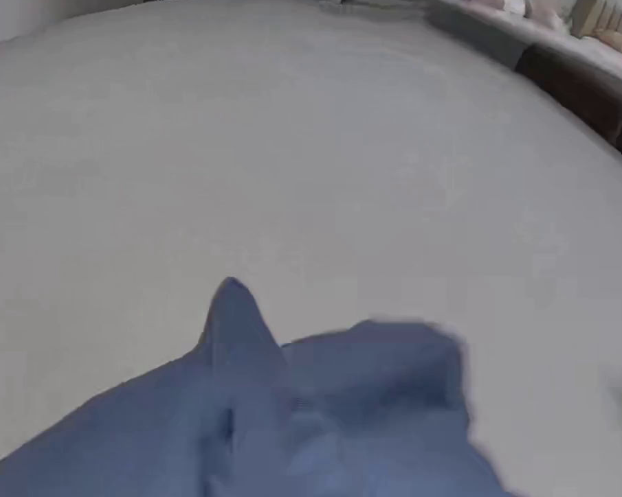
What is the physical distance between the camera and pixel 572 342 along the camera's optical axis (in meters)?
0.23

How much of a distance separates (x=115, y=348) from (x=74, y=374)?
26 millimetres

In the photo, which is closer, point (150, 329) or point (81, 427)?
point (81, 427)

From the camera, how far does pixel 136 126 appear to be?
14.00 inches

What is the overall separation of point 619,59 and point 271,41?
433.6 centimetres

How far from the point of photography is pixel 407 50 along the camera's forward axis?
26.50 inches

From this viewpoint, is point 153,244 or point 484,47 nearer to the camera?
point 153,244

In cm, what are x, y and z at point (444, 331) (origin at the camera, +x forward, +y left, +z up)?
(21.7, -7.8, -4.8)

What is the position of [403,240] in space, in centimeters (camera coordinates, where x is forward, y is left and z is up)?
(27.2, -6.5, 0.7)

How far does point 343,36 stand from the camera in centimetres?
67.6

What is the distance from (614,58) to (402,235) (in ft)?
14.57

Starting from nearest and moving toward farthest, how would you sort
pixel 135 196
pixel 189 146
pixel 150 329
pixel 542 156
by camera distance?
pixel 150 329, pixel 135 196, pixel 189 146, pixel 542 156

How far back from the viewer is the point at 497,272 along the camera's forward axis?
0.863 ft

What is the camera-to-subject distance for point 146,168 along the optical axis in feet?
1.00

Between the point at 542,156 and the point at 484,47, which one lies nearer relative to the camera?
the point at 542,156

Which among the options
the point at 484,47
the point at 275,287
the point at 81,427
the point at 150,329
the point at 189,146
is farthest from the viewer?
the point at 484,47

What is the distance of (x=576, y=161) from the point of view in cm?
46.3

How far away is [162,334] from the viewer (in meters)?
0.20

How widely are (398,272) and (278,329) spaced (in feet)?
0.29

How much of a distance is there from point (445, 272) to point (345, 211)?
0.08 meters

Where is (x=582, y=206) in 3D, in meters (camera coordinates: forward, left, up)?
(0.369, -0.297, 0.063)

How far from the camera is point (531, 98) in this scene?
24.91 inches

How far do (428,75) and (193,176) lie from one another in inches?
17.47
